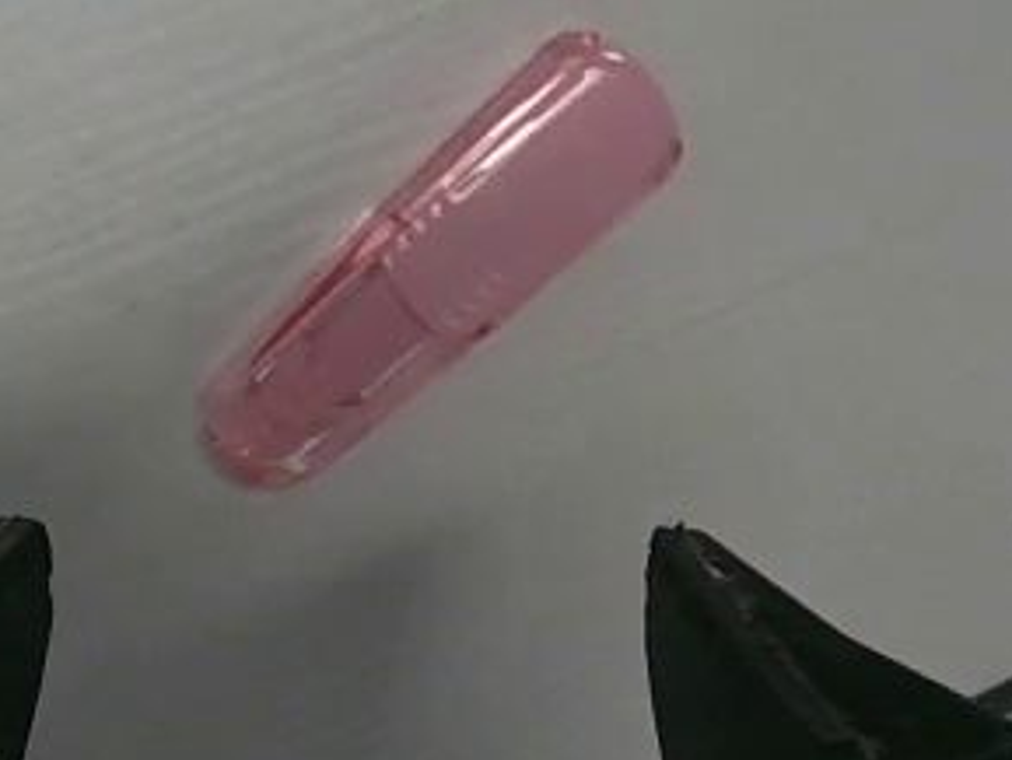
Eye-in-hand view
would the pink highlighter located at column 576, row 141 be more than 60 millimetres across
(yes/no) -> no
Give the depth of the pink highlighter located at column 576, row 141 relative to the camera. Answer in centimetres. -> 20.4 centimetres
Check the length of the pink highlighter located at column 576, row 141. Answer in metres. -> 0.087 metres
